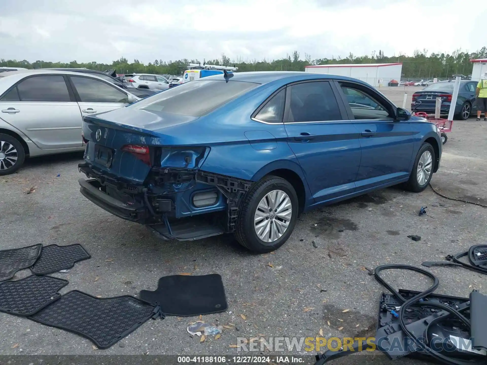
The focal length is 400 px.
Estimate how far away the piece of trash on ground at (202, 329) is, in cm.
287.7
